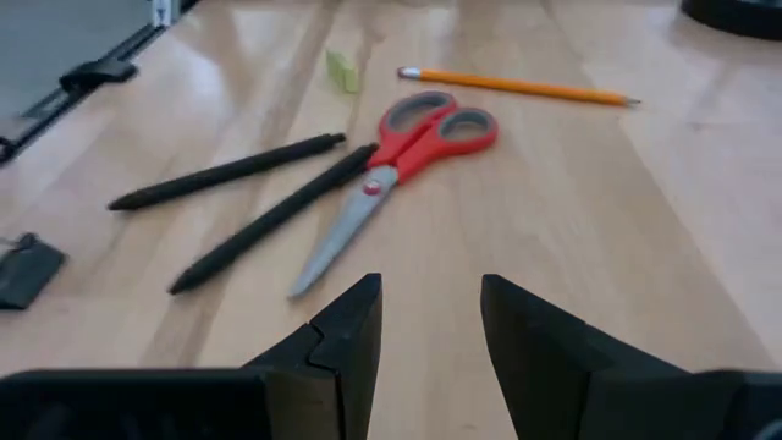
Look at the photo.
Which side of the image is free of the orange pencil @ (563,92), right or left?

left

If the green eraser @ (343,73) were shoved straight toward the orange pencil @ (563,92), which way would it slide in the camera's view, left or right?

right

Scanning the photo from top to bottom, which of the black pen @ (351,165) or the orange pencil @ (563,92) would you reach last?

the black pen

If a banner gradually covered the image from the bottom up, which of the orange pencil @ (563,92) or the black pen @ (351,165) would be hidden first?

the black pen

